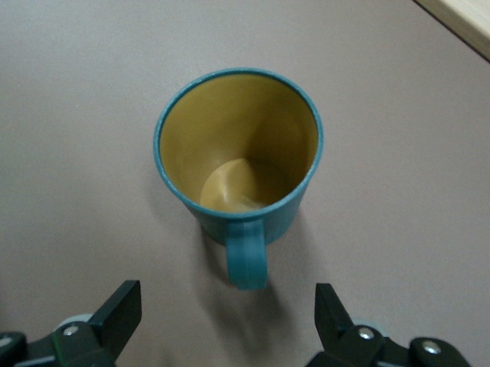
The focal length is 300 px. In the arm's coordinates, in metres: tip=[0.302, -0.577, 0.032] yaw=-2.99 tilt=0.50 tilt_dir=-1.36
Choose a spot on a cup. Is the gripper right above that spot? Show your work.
Cup: pixel (239, 137)
Spot straight below the gripper: (234, 301)
Error right in the image ≈ 0.005 m
Error up in the image ≈ 0.108 m
Image right, in the arm's axes = (cos(yaw), sin(yaw)) = (cos(-2.99), sin(-2.99)) = (-0.989, -0.151)
Image up, in the arm's axes = (-sin(yaw), cos(yaw)) = (0.151, -0.989)
Move = error right × image right + error up × image up = 0.005 × (-0.989, -0.151) + 0.108 × (0.151, -0.989) = (0.011, -0.108) m
Goal = tip + move = (0.302, -0.577) + (0.011, -0.108) = (0.313, -0.685) m
Distance to move = √(0.011² + (-0.108)²) = 0.109 m
Lined up (within 0.02 m)? 0.109 ≥ 0.02, so no
